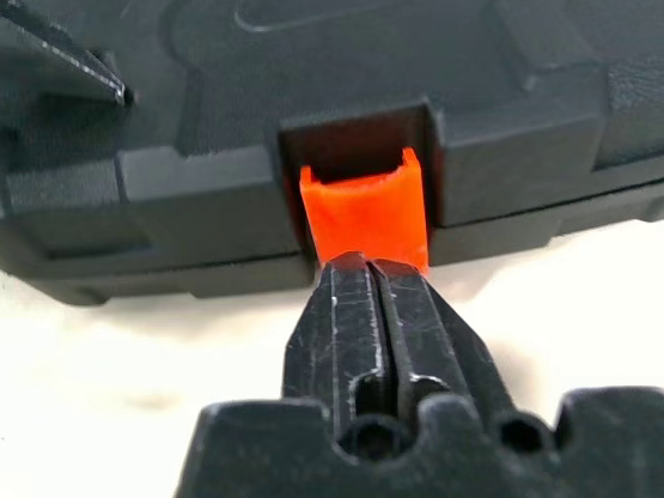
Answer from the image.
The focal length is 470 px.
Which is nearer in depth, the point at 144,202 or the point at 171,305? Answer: The point at 144,202
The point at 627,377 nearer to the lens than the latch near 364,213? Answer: Nope
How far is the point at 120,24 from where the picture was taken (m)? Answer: 0.151m
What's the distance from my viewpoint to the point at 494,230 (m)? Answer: 0.134m
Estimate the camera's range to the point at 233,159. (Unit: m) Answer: 0.112m
